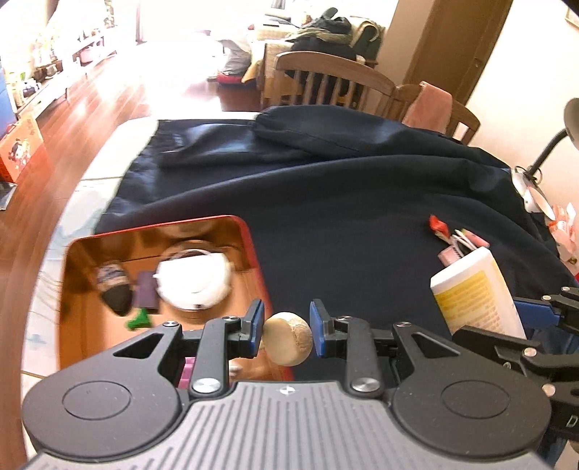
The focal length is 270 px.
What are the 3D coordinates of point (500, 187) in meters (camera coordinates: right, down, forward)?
(0.413, -0.104, 0.394)

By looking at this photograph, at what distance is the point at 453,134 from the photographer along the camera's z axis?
3.066 feet

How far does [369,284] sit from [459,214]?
0.801ft

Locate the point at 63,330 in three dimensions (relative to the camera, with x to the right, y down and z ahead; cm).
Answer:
(-18.3, 7.4, 15.8)

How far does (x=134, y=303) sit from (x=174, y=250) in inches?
2.61

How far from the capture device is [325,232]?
1.063ft

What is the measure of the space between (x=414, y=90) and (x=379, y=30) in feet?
3.721

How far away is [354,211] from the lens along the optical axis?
0.348 metres

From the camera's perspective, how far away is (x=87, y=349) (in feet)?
0.618

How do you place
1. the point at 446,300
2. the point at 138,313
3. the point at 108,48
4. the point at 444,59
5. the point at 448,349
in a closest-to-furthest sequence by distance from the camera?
the point at 448,349
the point at 446,300
the point at 138,313
the point at 444,59
the point at 108,48

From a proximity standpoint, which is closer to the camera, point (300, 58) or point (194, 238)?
point (194, 238)

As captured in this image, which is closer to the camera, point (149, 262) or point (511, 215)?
point (149, 262)

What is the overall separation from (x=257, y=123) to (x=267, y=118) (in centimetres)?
1.8

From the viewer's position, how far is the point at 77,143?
1428mm

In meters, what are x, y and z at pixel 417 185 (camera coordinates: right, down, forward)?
(0.207, -0.088, 0.386)

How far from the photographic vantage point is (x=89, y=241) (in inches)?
8.00

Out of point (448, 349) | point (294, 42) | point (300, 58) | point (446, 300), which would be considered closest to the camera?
point (448, 349)

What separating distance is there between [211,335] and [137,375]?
36 mm

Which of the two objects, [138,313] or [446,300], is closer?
[446,300]

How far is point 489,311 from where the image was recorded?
0.127 m

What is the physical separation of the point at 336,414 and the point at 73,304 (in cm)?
24.6

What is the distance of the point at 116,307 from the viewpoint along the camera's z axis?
0.703 ft

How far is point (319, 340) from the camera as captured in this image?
0.339ft
